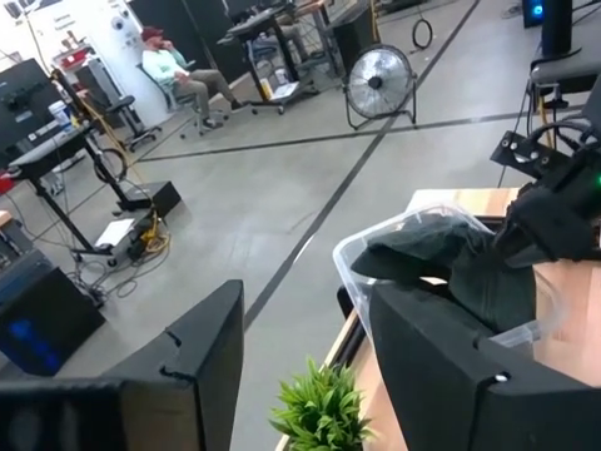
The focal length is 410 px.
Q: the depth at the spot at pixel x=144, y=237? Answer in a sentence.
A: From the lens, the spot at pixel x=144, y=237 is about 3.16 m away.
Q: In this image, which is closer: the spot at pixel x=526, y=325 or the spot at pixel x=232, y=152? Answer in a sentence.
A: Checking the spot at pixel x=526, y=325 against the spot at pixel x=232, y=152, the one with less depth is the spot at pixel x=526, y=325.
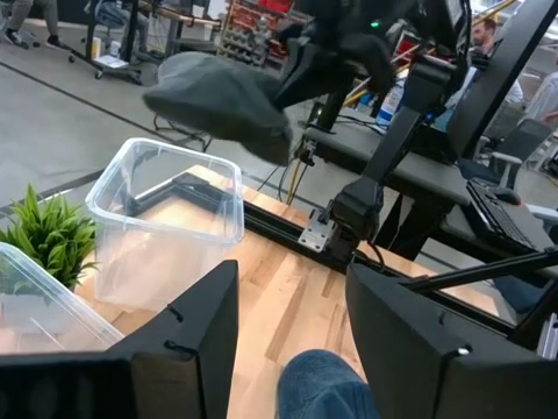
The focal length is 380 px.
Q: the depth at the spot at pixel x=66, y=19? Answer in a sentence.
A: From the lens, the spot at pixel x=66, y=19 is about 4.33 m away.
Q: In this image, which is closer: the spot at pixel x=302, y=389 or the spot at pixel x=147, y=72? Answer in a sentence.
A: Checking the spot at pixel x=302, y=389 against the spot at pixel x=147, y=72, the one with less depth is the spot at pixel x=302, y=389.
